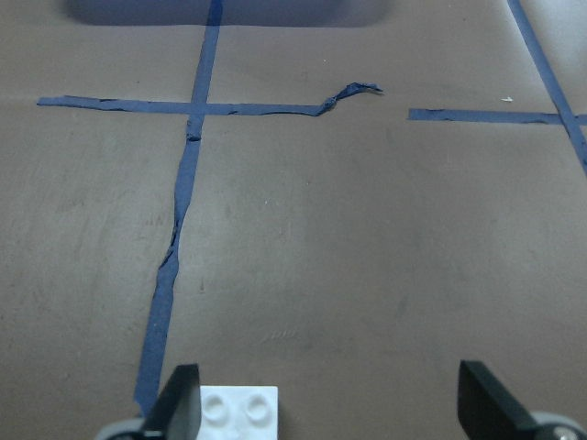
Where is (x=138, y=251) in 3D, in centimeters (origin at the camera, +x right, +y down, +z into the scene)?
(-7.9, 1.6, 21.7)

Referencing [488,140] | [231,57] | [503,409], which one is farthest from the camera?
[231,57]

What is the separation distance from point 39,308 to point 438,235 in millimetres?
201

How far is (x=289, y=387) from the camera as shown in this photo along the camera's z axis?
0.605ft

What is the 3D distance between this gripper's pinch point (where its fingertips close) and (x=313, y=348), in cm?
3.4

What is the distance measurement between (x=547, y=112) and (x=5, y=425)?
1.117 ft

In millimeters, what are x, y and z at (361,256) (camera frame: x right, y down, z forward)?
(34, 19, 219)

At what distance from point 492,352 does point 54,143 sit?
0.860 feet

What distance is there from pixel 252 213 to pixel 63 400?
0.12 metres

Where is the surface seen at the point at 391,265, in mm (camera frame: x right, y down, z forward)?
(49, 23, 217)

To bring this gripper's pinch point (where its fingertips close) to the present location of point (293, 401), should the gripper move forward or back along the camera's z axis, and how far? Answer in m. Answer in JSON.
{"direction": "forward", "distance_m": 0.021}

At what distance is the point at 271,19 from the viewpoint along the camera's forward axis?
1.060 ft

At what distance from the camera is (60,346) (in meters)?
0.19

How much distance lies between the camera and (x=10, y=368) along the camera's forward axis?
18.5 centimetres

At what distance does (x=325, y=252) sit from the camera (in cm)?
22.0

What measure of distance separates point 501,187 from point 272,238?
0.14m

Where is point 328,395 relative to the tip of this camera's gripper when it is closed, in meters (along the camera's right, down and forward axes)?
(0.003, 0.018, 0.023)

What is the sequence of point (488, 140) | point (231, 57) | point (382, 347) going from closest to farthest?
point (382, 347) < point (488, 140) < point (231, 57)

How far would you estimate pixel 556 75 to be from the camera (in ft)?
0.98

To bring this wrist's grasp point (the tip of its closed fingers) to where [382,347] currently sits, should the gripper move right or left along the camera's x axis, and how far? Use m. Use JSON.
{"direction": "right", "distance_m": 0.028}

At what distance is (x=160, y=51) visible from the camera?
11.81 inches

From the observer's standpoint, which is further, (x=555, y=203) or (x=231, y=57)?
(x=231, y=57)

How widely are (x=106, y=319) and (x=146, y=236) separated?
4.5 centimetres

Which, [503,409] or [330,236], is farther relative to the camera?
[330,236]

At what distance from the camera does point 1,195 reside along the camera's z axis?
0.762 feet

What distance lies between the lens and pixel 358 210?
234 mm

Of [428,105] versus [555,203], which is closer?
[555,203]
